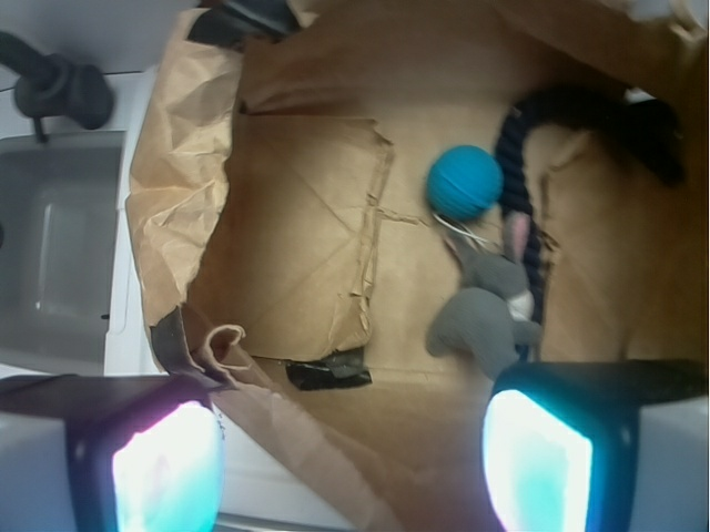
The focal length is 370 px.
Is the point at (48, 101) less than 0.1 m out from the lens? nope
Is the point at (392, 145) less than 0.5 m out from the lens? yep
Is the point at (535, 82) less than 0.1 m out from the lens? nope
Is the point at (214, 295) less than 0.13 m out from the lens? nope
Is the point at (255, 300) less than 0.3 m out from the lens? yep
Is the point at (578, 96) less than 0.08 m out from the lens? nope
